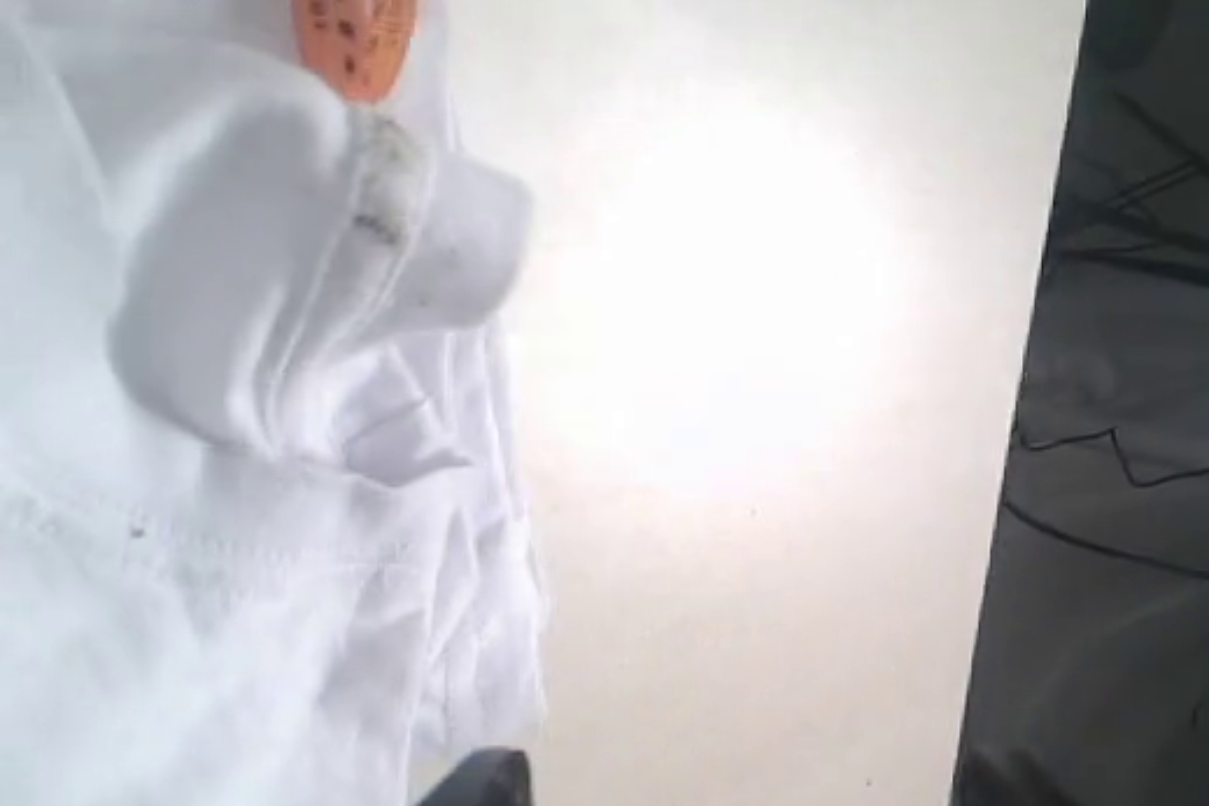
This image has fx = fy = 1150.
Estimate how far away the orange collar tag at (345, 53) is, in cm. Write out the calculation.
Real size ≈ 1.8 cm
Opposite edges: (297, 53), (408, 53)
Size in pixels = 408 − 297 = 111 px
Depth = focal length × real size ÷ size in pixels = 1150 × 1.8 ÷ 111 = 18.6 cm
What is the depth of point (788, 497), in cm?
32.5
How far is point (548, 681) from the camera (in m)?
0.267
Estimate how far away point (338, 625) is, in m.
0.208
